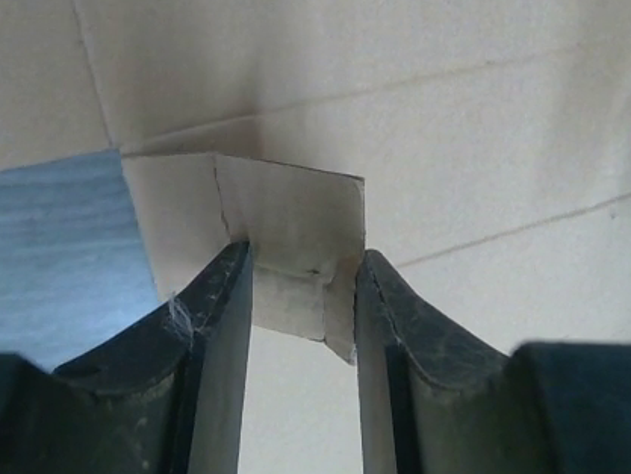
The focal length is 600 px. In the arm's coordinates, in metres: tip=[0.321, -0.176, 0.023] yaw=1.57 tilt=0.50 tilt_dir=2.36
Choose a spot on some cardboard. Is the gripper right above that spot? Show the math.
Cardboard: at (203, 202)
Going straight down, the gripper lands at: (294, 250)
Error right in the picture ≈ -0.020 m
Error up in the picture ≈ 0.010 m
Picture right, in the arm's axes = (cos(yaw), sin(yaw)) = (cos(1.57), sin(1.57)) = (0.001, 1.000)
Picture up, in the arm's axes = (-sin(yaw), cos(yaw)) = (-1.000, 0.001)
Move = error right × picture right + error up × picture up = -0.020 × (0.001, 1.000) + 0.010 × (-1.000, 0.001) = (-0.010, -0.020) m
New position = tip + move = (0.321, -0.176) + (-0.010, -0.020) = (0.311, -0.196) m
Length of the move = √((-0.010)² + (-0.020)²) = 0.022 m
Lined up (within 0.02 m)? 0.022 ≥ 0.02, so no
